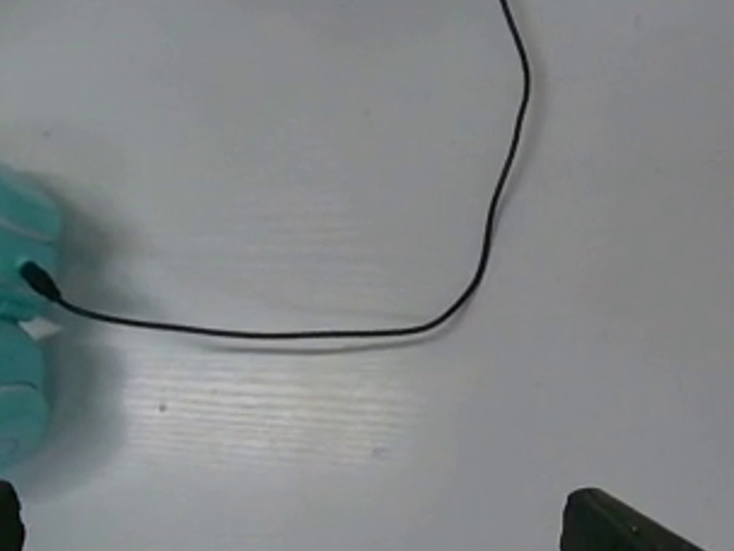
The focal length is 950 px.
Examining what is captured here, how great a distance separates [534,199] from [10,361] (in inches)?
8.75

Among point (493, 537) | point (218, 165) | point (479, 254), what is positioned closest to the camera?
point (493, 537)

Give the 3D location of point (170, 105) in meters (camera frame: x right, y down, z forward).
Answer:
(-0.090, -0.077, 0.439)

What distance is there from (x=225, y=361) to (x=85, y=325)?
7.0cm

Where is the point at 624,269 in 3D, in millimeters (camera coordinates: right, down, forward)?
(102, -2, 385)

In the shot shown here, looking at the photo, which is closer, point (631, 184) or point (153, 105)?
point (631, 184)

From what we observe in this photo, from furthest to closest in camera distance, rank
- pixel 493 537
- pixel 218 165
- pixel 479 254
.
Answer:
1. pixel 218 165
2. pixel 479 254
3. pixel 493 537

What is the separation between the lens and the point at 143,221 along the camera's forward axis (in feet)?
1.410

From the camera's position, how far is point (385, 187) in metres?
0.411

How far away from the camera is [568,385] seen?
0.379 meters

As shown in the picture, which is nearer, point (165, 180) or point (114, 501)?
point (114, 501)

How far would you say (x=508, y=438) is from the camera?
379 millimetres

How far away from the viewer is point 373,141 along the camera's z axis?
416mm

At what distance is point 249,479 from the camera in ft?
1.300

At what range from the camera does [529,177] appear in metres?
0.400

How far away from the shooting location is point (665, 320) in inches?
14.87

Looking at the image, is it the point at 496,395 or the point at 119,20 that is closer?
the point at 496,395

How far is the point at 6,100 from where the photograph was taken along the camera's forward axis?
0.457 meters

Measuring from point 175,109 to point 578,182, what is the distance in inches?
7.16

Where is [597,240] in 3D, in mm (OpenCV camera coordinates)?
(92, -13, 389)

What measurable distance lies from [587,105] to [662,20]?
0.147 ft

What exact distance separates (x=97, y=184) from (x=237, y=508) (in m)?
0.162

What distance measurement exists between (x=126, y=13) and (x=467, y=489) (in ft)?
0.881
